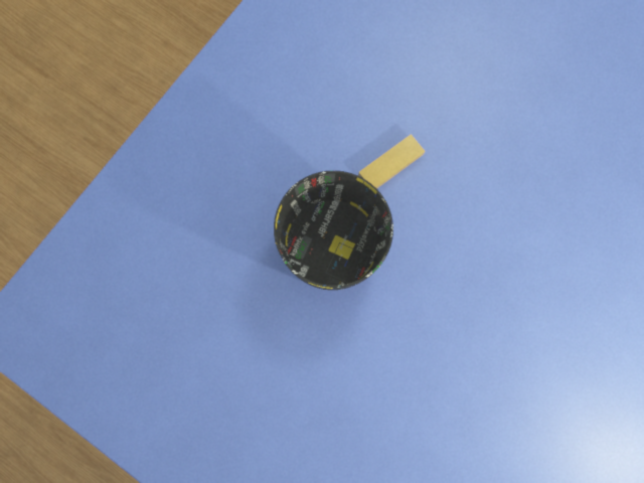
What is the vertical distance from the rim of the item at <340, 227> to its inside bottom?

approximately 9.4cm

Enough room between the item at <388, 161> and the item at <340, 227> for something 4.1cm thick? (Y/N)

N

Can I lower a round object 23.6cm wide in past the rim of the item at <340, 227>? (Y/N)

N

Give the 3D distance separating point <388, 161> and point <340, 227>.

approximately 11.0cm

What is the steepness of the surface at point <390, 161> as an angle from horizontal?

approximately 0°

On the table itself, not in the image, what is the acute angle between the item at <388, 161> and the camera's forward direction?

approximately 51°

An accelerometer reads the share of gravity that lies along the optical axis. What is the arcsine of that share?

approximately 79°

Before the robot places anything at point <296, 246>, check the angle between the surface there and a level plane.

approximately 0°

